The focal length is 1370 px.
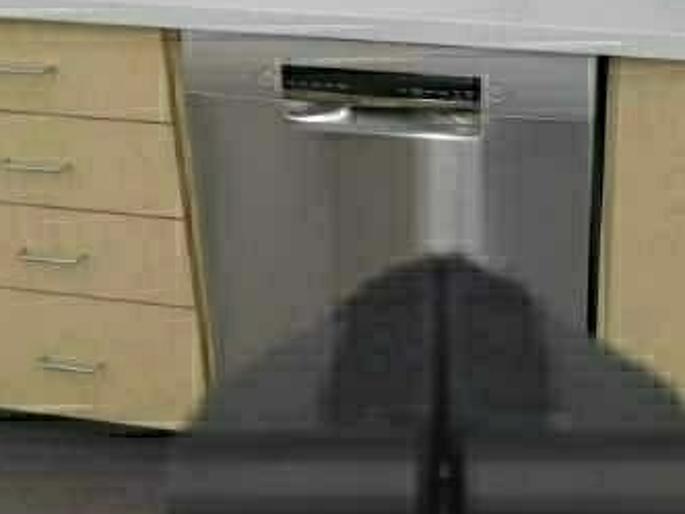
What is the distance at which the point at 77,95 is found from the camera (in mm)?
1936

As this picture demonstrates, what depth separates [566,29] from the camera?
163.9 cm

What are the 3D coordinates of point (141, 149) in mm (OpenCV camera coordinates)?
(-280, -151, 1944)

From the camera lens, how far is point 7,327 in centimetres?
218.9

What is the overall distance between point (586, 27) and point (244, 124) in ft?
1.610

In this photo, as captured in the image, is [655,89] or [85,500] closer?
[655,89]

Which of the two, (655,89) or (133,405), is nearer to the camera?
(655,89)

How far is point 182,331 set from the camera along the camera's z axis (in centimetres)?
207.7

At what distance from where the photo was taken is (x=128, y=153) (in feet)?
6.413

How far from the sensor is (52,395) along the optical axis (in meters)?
2.225

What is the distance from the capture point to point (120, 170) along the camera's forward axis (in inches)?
77.66

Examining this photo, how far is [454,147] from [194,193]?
1.309 ft

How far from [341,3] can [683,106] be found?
18.00 inches

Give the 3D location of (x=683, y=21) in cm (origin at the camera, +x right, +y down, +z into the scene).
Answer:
(41.6, -28.8, 163.4)

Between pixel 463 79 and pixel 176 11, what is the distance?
15.27 inches

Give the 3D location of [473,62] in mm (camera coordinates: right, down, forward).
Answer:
(164, -243, 1699)

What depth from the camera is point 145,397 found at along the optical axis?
7.101 ft

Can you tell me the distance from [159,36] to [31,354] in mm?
620

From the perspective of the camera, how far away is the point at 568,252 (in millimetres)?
1796

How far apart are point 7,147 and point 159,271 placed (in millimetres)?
282
